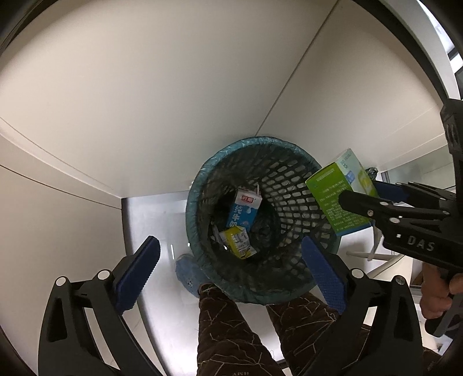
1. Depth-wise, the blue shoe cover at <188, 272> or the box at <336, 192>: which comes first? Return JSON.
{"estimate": "box"}
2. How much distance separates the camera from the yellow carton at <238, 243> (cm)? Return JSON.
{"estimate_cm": 44.8}
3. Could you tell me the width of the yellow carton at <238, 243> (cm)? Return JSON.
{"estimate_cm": 6.3}
